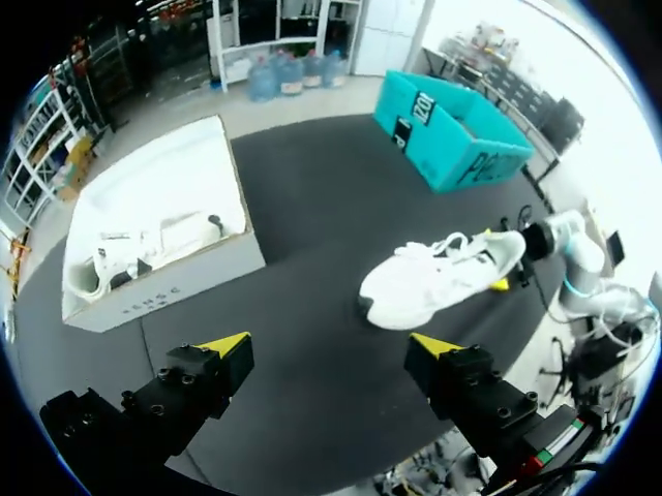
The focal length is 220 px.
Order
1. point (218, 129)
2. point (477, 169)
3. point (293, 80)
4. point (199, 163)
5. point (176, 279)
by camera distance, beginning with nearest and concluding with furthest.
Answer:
point (176, 279) → point (199, 163) → point (218, 129) → point (477, 169) → point (293, 80)

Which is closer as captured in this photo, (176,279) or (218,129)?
(176,279)

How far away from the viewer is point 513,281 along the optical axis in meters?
0.363

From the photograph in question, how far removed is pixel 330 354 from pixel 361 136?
0.457 metres

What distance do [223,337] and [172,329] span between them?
0.090 meters

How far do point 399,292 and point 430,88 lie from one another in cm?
58.1

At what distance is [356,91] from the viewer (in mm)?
2004

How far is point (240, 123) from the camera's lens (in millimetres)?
1562

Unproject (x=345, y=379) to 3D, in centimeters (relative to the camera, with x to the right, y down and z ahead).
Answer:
(1.9, 17.1, 26.1)

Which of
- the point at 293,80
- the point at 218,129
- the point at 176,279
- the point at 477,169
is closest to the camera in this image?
the point at 176,279

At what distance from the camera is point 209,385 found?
6.0 cm

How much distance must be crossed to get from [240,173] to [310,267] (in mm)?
232

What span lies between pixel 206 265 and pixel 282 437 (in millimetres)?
252

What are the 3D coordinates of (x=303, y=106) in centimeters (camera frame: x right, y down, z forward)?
(-27.0, -140.2, 173.5)

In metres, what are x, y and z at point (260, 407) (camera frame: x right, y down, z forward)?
(-0.096, 0.207, 0.228)

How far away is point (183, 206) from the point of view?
22.3 cm

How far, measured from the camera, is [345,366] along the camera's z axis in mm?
268

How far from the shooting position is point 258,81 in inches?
59.02

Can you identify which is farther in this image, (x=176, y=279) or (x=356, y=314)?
(x=356, y=314)

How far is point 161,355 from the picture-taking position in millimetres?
227

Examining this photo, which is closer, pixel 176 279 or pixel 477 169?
pixel 176 279

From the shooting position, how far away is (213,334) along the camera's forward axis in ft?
0.848

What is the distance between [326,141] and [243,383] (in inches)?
18.85
